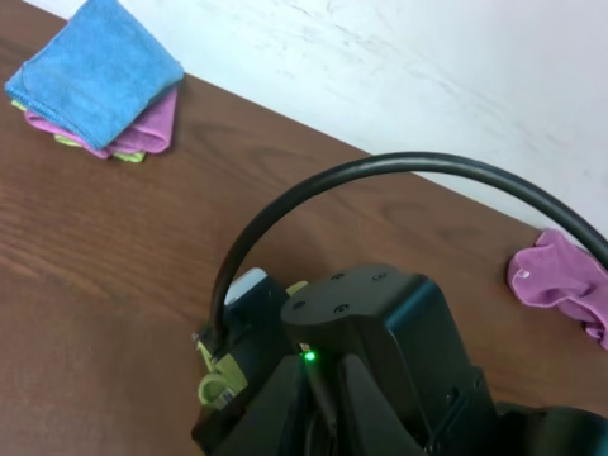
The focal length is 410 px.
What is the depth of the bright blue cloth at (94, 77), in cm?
42.9
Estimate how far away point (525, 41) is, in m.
0.53
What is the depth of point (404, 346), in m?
0.15
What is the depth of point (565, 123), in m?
0.60
